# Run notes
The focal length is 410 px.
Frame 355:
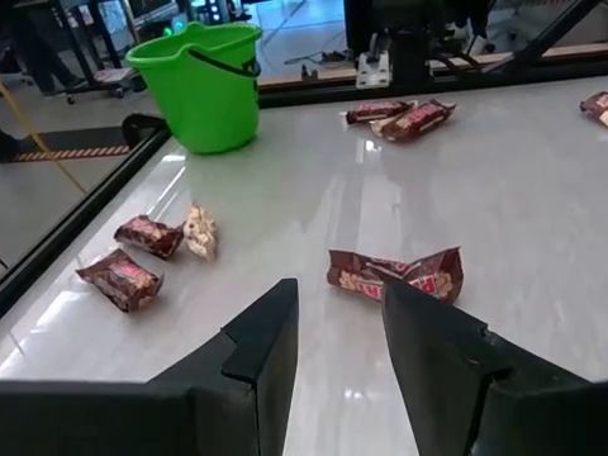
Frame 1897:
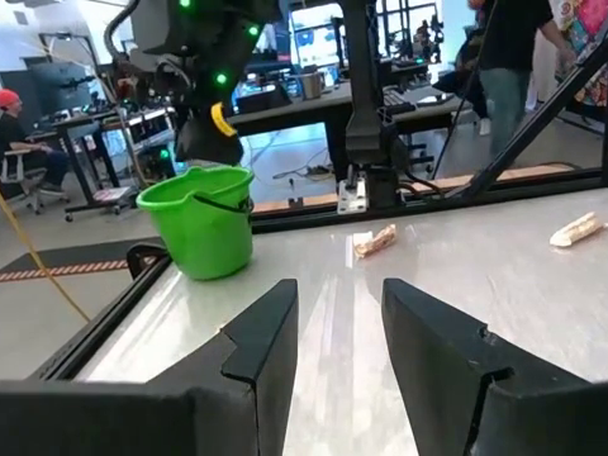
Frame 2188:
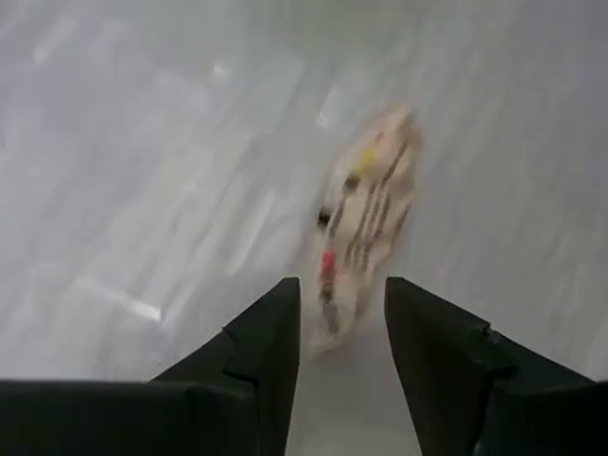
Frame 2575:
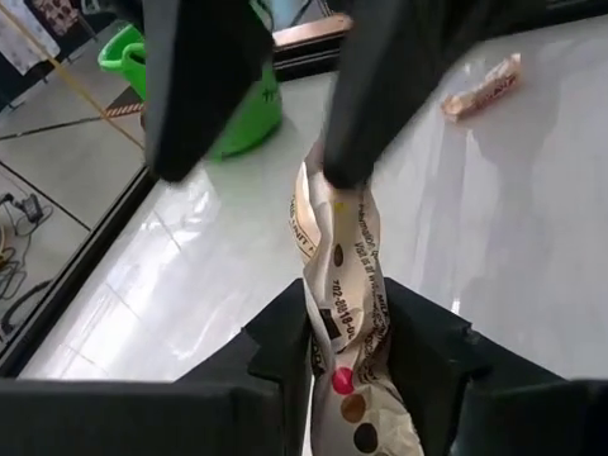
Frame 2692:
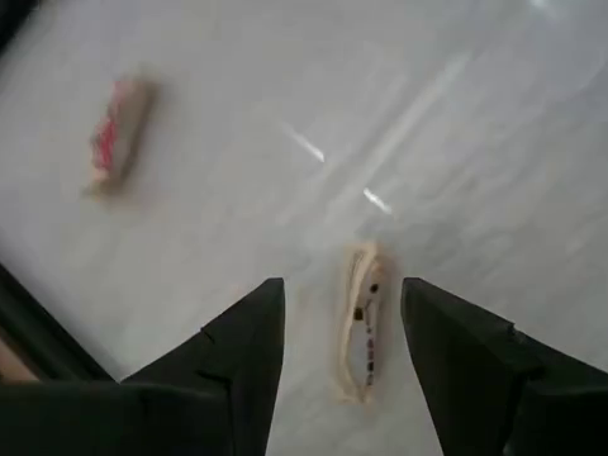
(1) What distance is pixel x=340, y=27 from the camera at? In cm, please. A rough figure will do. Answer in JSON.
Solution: {"estimate_cm": 22}
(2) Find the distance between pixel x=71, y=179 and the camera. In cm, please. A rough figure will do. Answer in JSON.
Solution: {"estimate_cm": 25}
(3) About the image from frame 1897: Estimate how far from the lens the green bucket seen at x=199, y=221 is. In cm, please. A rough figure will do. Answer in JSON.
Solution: {"estimate_cm": 54}
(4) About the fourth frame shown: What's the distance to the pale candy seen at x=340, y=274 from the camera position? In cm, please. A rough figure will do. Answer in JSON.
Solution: {"estimate_cm": 9}
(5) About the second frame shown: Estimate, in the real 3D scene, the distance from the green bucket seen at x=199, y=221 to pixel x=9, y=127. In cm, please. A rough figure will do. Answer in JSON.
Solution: {"estimate_cm": 437}
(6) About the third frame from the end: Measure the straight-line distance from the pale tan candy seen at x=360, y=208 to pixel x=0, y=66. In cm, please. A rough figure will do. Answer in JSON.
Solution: {"estimate_cm": 12}
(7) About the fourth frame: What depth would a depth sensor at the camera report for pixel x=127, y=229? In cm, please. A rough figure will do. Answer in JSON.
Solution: {"estimate_cm": 42}
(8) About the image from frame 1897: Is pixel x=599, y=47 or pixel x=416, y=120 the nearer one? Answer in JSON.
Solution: {"estimate": "pixel x=599, y=47"}
